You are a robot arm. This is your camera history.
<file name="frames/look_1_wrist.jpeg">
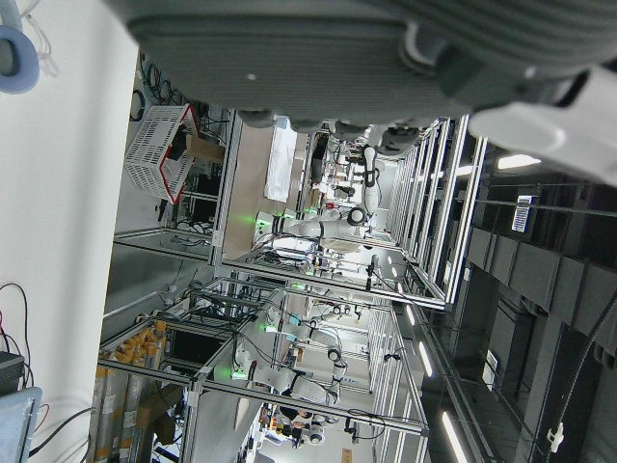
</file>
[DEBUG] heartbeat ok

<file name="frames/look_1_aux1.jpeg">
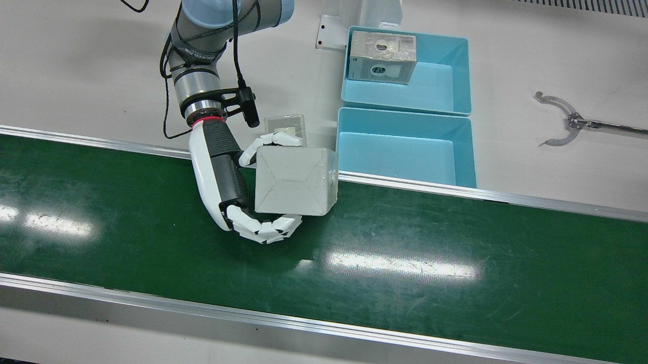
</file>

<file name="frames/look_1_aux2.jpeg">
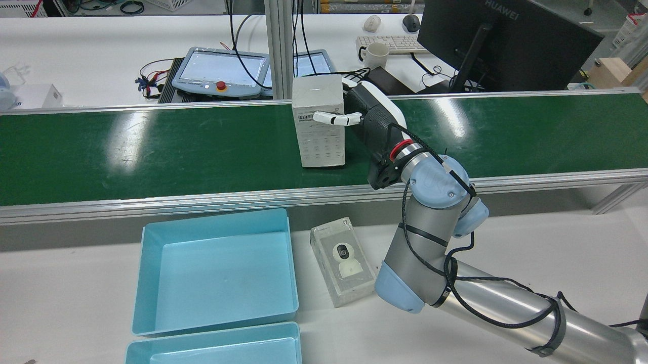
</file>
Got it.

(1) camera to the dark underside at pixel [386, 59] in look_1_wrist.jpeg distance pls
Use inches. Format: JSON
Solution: {"answer_in": 3.6}
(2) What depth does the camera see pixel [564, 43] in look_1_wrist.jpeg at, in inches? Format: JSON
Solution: {"answer_in": 2.9}
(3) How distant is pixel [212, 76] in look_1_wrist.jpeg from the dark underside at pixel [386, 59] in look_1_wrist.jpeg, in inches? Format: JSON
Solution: {"answer_in": 1.6}
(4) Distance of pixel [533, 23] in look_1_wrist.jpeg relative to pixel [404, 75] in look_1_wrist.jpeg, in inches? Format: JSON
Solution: {"answer_in": 1.2}
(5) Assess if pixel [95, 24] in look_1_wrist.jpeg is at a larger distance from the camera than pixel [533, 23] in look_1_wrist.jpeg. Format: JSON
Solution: {"answer": true}
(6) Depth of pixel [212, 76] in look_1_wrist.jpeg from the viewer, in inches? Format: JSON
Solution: {"answer_in": 4.2}
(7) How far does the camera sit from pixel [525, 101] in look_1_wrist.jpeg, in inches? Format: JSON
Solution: {"answer_in": 3.6}
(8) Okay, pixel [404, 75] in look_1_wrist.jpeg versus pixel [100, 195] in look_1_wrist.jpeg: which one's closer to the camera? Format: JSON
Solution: {"answer": "pixel [404, 75] in look_1_wrist.jpeg"}
